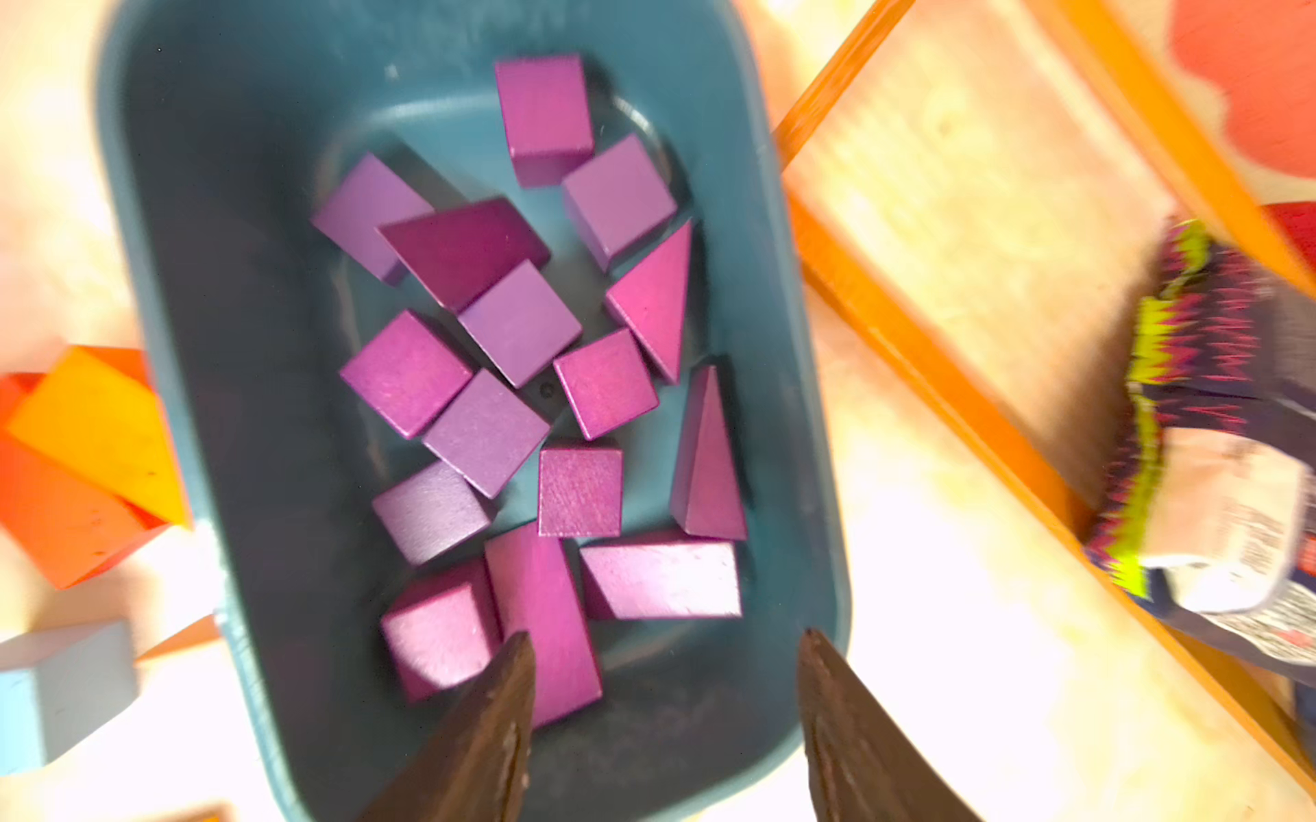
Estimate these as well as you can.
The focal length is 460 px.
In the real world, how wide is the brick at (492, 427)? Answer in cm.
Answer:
Approx. 3.1 cm
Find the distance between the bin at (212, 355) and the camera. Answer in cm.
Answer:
Approx. 11.4 cm
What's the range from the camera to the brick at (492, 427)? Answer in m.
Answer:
Approx. 0.158 m
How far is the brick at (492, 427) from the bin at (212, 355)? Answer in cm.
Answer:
Approx. 7.2 cm
